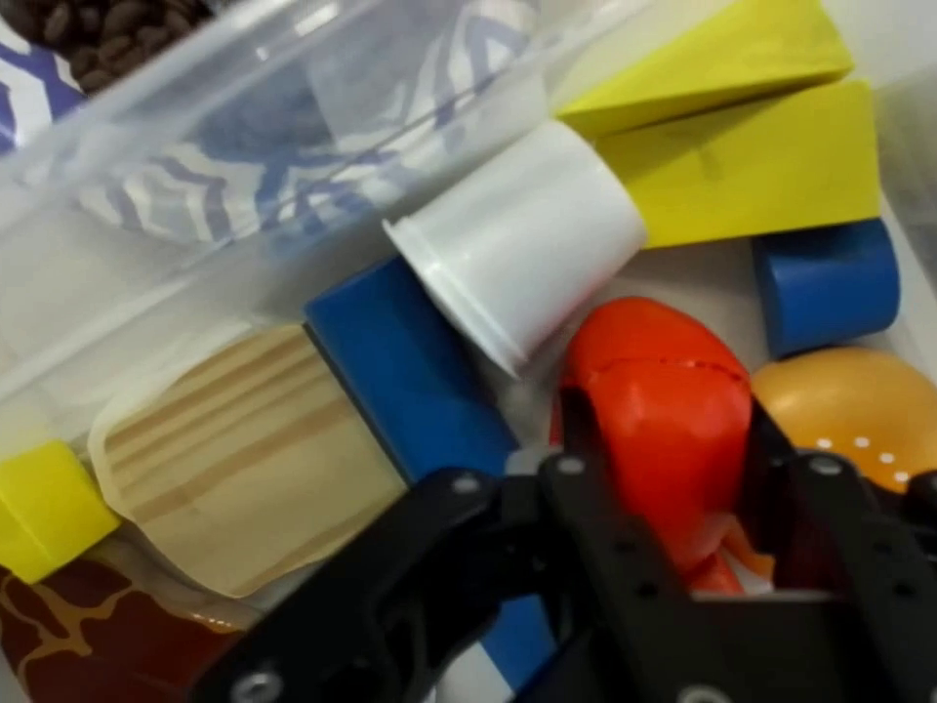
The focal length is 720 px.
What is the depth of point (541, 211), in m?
0.151
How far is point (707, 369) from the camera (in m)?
0.152
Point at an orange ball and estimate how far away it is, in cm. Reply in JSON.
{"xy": [655, 375], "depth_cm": 14.9}
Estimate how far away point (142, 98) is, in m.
0.168
